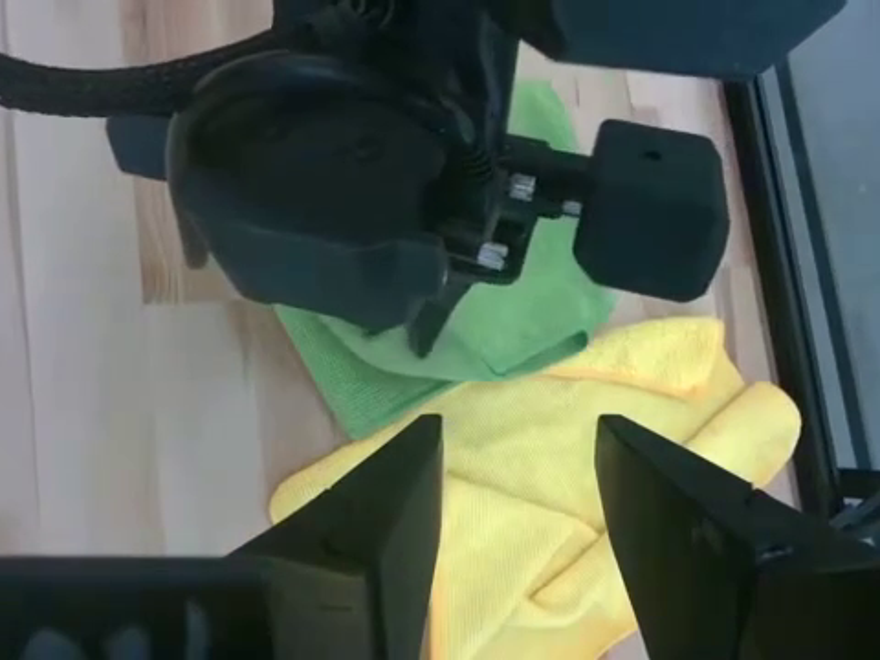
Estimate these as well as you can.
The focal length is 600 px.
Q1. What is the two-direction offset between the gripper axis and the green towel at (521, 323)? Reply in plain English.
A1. In the gripper's frame, pointing the fingers straight at the green towel at (521, 323) calls for a shift of 20 mm to the right and 55 mm down.

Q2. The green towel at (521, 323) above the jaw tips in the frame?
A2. Yes.

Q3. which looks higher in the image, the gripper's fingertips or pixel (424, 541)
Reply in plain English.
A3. The gripper's fingertips are higher in the image.

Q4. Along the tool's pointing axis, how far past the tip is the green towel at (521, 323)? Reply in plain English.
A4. The remaining forward travel before the fingers are even with the green towel at (521, 323) is 216 mm.

